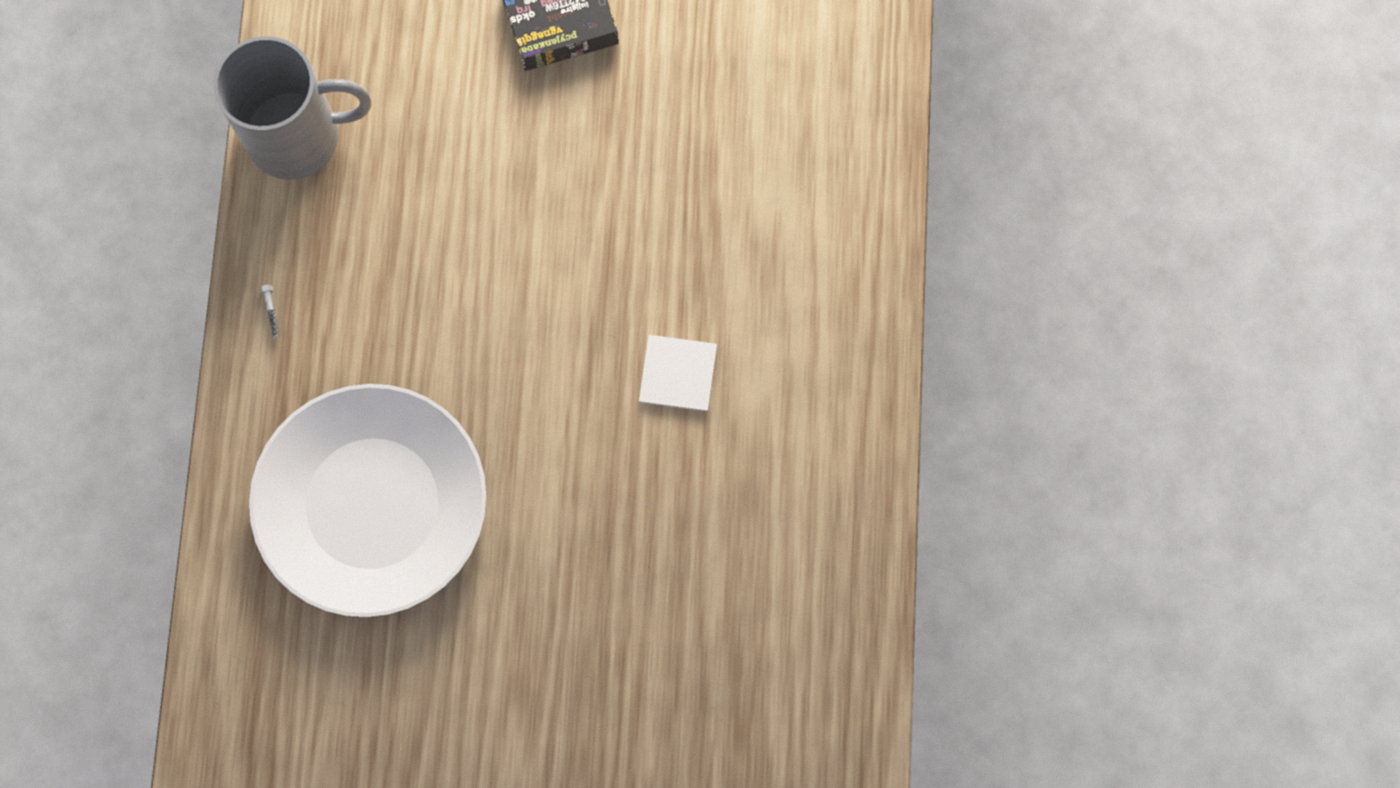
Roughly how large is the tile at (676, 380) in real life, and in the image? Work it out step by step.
Actual span ≈ 5.6 cm
Edges: (673, 406), (682, 339)
Apparent span = sqrt((682 - 673)^2 + (406 - 339)^2) = 68 px
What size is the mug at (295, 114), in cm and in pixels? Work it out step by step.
Actual span ≈ 12.1 cm
Edges: (224, 56), (335, 147)
Apparent span = sqrt((335 - 224)^2 + (147 - 56)^2) = 144 px
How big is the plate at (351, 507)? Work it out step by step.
Actual span ≈ 18.7 cm
Edges: (261, 553), (473, 447)
Apparent span = sqrt((473 - 261)^2 + (553 - 447)^2) = 237 px
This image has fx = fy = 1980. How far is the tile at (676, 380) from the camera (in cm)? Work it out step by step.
Depth = focal length * actual span / apparent span = 1980 * 5.6 / 68 = 163.1 cm
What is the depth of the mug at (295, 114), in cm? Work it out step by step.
Depth = focal length * actual span / apparent span = 1980 * 12.1 / 144 = 166.4 cm
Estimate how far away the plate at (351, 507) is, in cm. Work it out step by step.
Depth = focal length * actual span / apparent span = 1980 * 18.7 / 237 = 156.2 cm
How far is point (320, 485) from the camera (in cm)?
159.7
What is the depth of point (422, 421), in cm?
159.8
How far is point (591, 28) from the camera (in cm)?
166.6
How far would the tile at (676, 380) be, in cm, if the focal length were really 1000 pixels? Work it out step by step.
Depth = focal length * actual span / apparent span = 1000 * 5.6 / 68 = 82.4 cm
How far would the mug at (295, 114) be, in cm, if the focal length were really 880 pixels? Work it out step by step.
Depth = focal length * actual span / apparent span = 880 * 12.1 / 144 = 73.9 cm
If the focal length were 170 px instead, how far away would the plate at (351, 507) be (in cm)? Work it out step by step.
Depth = focal length * actual span / apparent span = 170 * 18.7 / 237 = 13.4 cm
